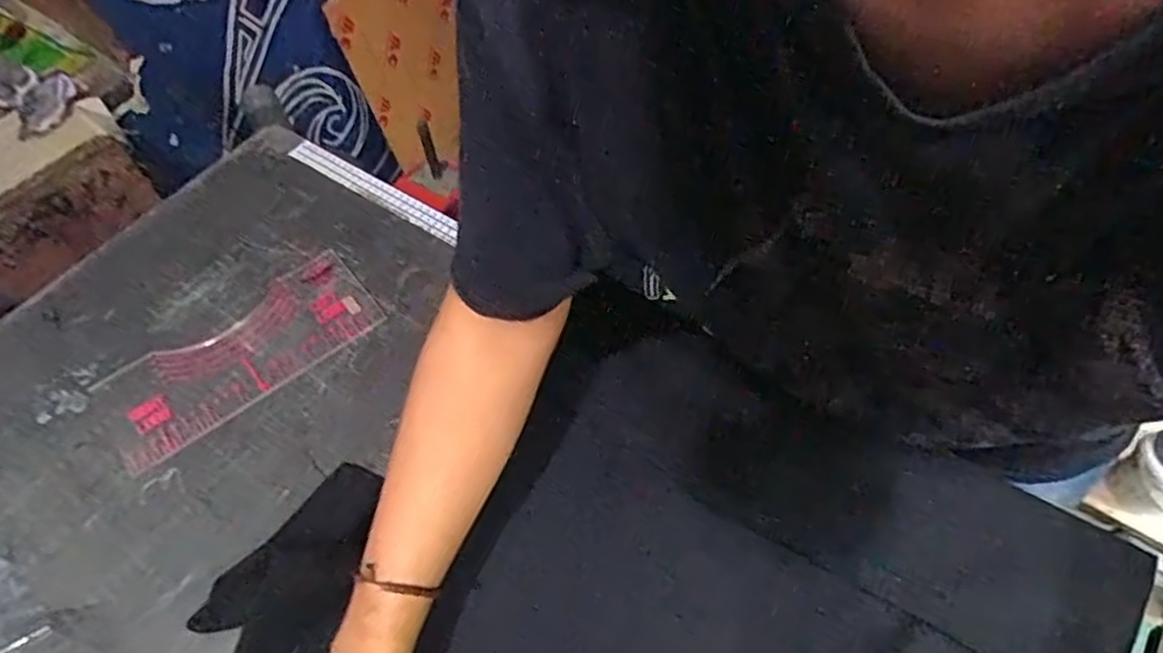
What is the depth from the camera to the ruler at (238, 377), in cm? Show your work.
Edge pixels: (107, 437), (357, 279)
Actual size parallel to the image plane ≈ 28.4 cm
Apparent size = sqrt((357 - 107)^2 + (437 - 279)^2) = 296 px
Focal length ≈ 700 px
Distance from the camera = focal length * actual size / apparent size = 700 * 28.4 / 296 = 67.2 cm
